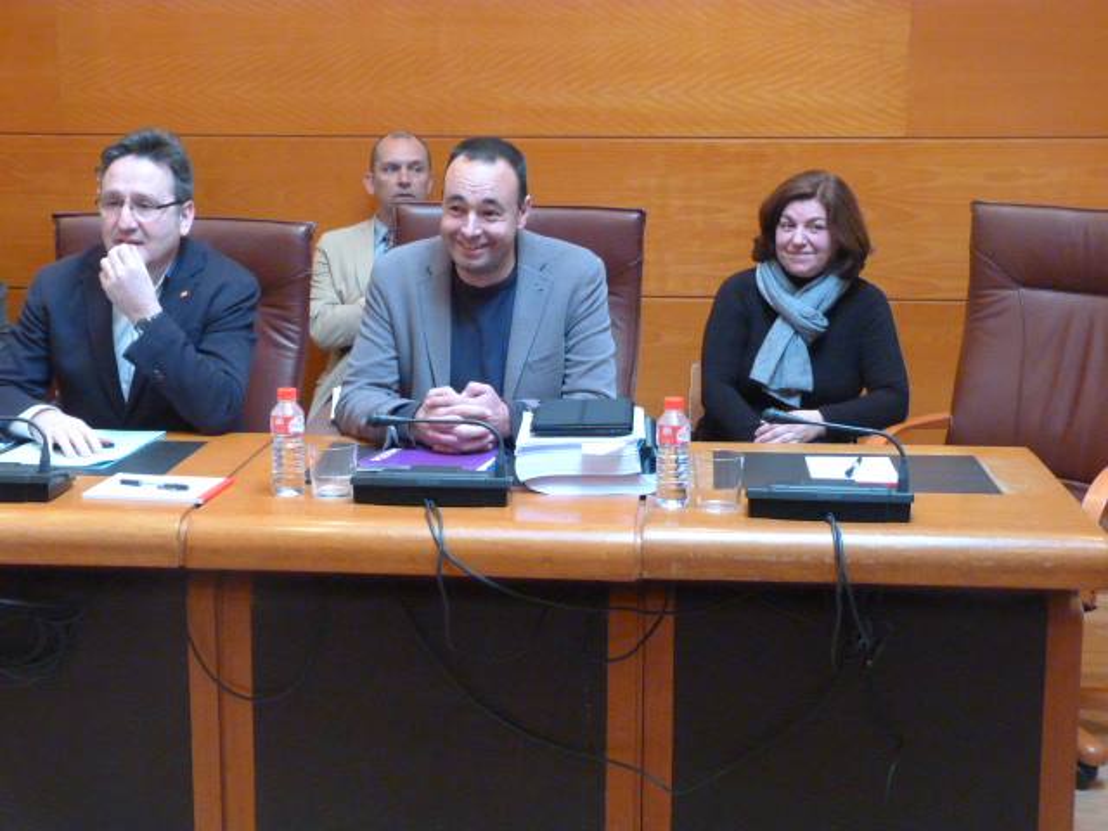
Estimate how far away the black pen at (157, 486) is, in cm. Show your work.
Opposite edges: (119, 483), (189, 487)
Physical size across the view ≈ 10.1 cm
Size in pixels = √((189 - 119)² + (487 - 483)²) = 70 px
Focal length ≈ 1420 px
Depth = focal length · physical size / size in pixels = 1420 · 10.1 / 70 = 204.9 cm
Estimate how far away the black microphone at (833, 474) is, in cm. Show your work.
Opposite edges: (744, 463), (909, 471)
Physical size across the view ≈ 22.1 cm
Size in pixels = √((909 - 744)² + (471 - 463)²) = 165 px
Depth = focal length · physical size / size in pixels = 1420 · 22.1 / 165 = 190.2 cm
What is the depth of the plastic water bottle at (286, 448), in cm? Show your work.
Opposite edges: (286, 386), (289, 496)
Physical size across the view ≈ 16.5 cm
Size in pixels = √((289 - 286)² + (496 - 386)²) = 110 px
Depth = focal length · physical size / size in pixels = 1420 · 16.5 / 110 = 213.0 cm
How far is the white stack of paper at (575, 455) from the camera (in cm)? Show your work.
Opposite edges: (515, 445), (653, 445)
Physical size across the view ≈ 20.1 cm
Size in pixels = 653 - 515 = 138 px
Depth = focal length · physical size / size in pixels = 1420 · 20.1 / 138 = 206.8 cm
